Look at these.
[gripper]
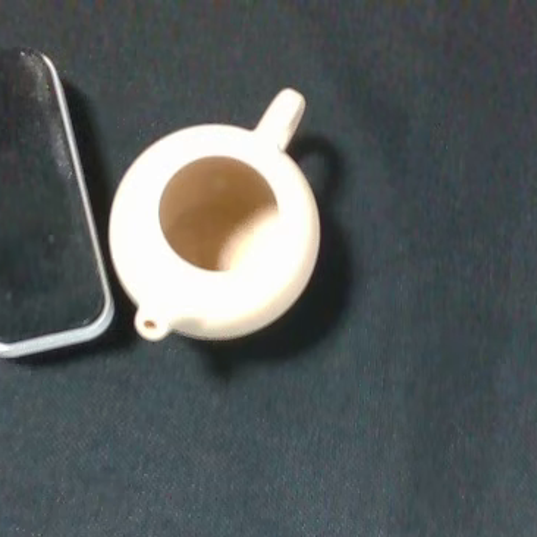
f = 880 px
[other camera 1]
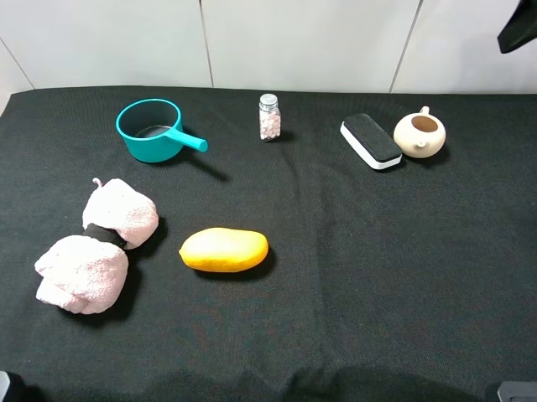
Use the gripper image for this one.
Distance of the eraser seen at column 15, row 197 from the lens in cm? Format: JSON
{"answer_cm": 37}
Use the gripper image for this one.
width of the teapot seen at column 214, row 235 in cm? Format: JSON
{"answer_cm": 8}
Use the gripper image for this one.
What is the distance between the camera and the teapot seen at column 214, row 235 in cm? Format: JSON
{"answer_cm": 39}
